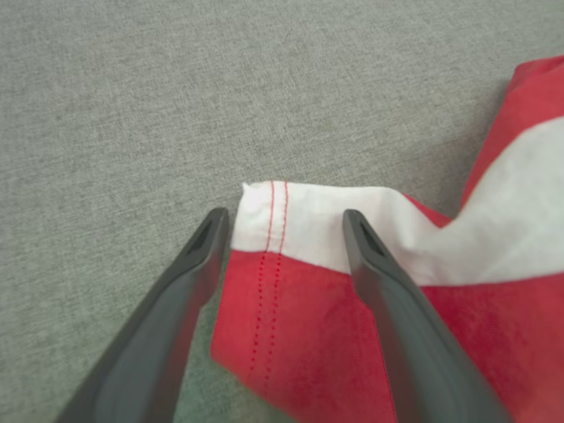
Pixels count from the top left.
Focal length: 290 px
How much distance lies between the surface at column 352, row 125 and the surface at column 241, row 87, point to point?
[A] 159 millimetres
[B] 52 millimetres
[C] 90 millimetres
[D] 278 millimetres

[B] 52 millimetres

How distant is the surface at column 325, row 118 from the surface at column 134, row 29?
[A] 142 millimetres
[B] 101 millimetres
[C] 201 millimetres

[B] 101 millimetres

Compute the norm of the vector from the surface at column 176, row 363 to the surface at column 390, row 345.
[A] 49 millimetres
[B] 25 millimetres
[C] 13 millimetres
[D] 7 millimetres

[A] 49 millimetres

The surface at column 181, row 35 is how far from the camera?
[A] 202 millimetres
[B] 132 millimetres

[B] 132 millimetres

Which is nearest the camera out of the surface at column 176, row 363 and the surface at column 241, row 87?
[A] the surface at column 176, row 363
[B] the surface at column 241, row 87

[A] the surface at column 176, row 363

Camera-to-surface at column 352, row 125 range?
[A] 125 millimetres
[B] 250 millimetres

[A] 125 millimetres

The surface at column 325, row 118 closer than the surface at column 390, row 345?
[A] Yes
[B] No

[B] No

